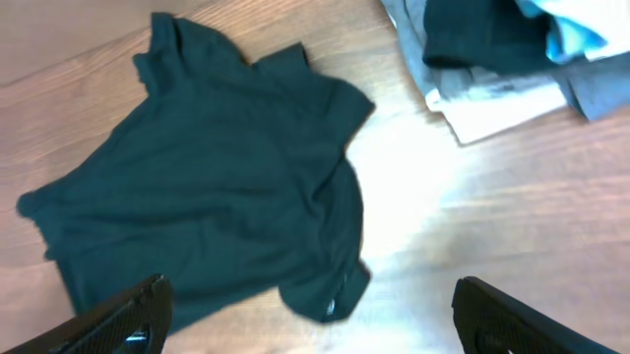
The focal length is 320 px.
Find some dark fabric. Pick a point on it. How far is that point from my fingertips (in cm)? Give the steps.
Where the fingertips would meet: at (311, 293), depth ~ 9.5 cm
Dark fabric: at (211, 201), depth ~ 47.9 cm
Forward = object depth - fingertip depth = 47.9 - 9.5 = 38.4 cm
Right of the fingertips ~ -15.1 cm
Down from the fingertips ~ 0.3 cm
Straight-line distance = sqrt(forward**2 + right**2 + down**2) = sqrt(38.4**2 + (-15.1)**2 + 0.3**2) = 41.3 cm
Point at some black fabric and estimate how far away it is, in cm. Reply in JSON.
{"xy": [482, 34], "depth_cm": 26.0}
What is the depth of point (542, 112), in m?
0.355
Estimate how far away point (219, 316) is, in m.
0.464
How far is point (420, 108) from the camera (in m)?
0.398
